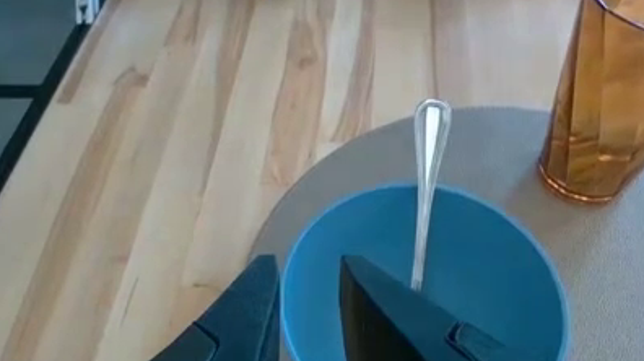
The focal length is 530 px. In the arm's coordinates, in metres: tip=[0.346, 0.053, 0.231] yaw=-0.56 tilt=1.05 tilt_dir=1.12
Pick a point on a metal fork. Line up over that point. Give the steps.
Metal fork: pixel (425, 197)
Going straight down, the gripper lands: below the picture
Offset right in the picture: about 0.054 m
Offset up in the picture: about 0.145 m
Picture right, in the arm's axes = (cos(yaw), sin(yaw)) = (cos(-0.56), sin(-0.56)) = (0.847, -0.531)
Picture up, in the arm's axes = (-sin(yaw), cos(yaw)) = (0.531, 0.847)
Move = offset right * picture right + offset up * picture up = 0.054 * (0.847, -0.531) + 0.145 * (0.531, 0.847) = (0.123, 0.094) m
Goal = tip + move = (0.346, 0.053) + (0.123, 0.094) = (0.469, 0.147) m
Distance to move = sqrt(0.123^2 + 0.094^2) = 0.155 m
Lined up to begin with (within 0.02 m)? 0.155 >= 0.02, so no
